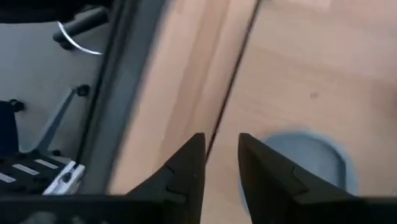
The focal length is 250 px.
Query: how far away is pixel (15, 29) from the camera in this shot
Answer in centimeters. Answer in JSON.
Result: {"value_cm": 123.2}
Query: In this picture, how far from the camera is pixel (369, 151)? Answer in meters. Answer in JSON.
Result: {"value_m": 0.180}
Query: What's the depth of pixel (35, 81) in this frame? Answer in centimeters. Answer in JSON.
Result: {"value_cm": 121.3}
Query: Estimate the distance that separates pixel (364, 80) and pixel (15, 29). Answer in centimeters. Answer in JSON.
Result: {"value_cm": 153.7}
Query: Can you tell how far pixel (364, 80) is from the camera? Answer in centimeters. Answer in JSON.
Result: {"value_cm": 18.1}
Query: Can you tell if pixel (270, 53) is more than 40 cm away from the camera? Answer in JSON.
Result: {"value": false}
